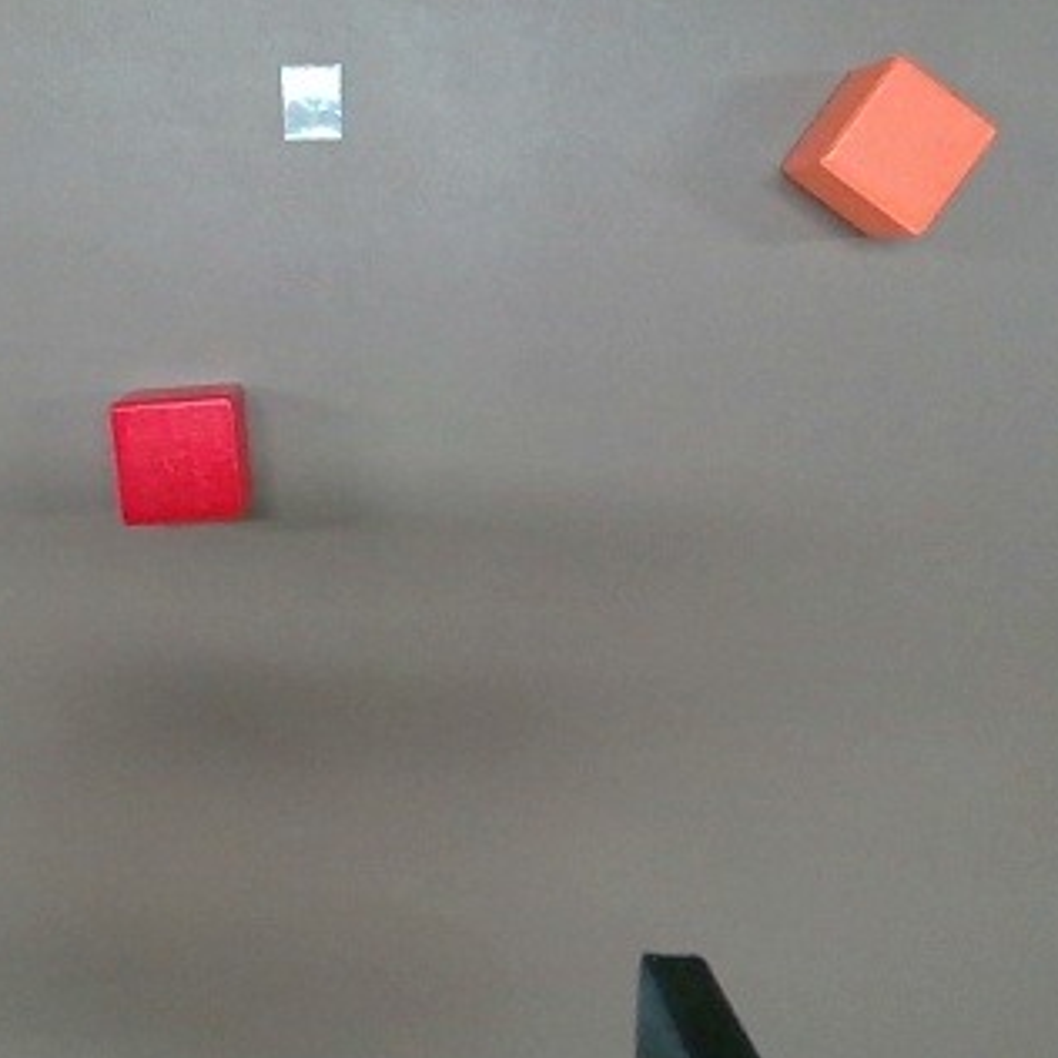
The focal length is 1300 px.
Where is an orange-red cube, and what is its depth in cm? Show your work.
Pixel: (892, 145)
Opposite edges: (827, 102), (951, 193)
Apparent span = sqrt((951 - 827)^2 + (193 - 102)^2) = 154 px
True span ≈ 5.9 cm
Depth = focal length * true span / apparent span = 1300 * 5.9 / 154 = 49.8 cm
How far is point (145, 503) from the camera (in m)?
0.52
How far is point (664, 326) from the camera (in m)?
0.54
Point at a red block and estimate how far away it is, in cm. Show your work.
Pixel: (179, 436)
Opposite edges: (176, 391), (186, 521)
Apparent span = sqrt((186 - 176)^2 + (521 - 391)^2) = 130 px
True span ≈ 5.2 cm
Depth = focal length * true span / apparent span = 1300 * 5.2 / 130 = 52.0 cm
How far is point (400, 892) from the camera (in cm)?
59.7
